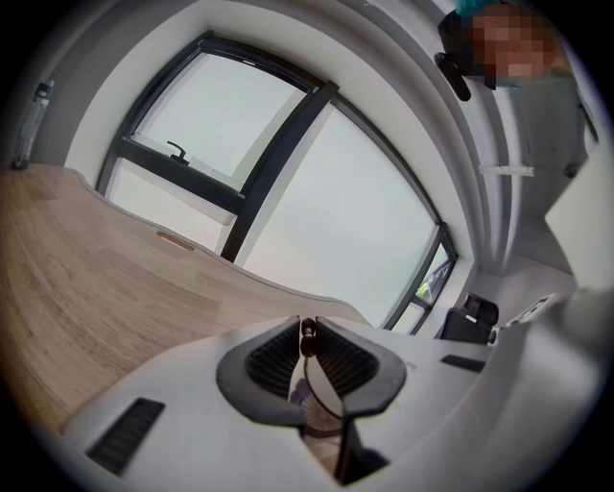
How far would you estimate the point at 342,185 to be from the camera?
0.86 meters

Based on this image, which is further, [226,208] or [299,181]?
[299,181]

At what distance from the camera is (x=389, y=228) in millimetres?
1063

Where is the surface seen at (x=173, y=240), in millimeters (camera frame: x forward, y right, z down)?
(309, -358, -13)

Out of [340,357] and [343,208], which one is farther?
[343,208]

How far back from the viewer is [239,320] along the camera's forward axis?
0.714 feet

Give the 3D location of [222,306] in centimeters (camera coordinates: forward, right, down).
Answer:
(22.5, -14.9, 10.7)

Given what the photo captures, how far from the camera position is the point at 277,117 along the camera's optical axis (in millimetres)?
641

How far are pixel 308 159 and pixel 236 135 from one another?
0.42m

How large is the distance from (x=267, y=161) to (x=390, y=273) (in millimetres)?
1289

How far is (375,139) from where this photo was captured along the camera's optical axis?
2.724 ft

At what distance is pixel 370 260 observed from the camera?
107.8cm

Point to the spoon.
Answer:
(308,336)

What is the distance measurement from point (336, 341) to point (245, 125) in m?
0.94

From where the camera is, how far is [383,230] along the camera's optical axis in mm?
1046

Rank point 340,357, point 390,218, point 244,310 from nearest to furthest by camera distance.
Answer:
point 340,357 → point 244,310 → point 390,218

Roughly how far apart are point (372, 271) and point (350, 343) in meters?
1.18

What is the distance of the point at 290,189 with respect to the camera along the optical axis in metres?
0.77
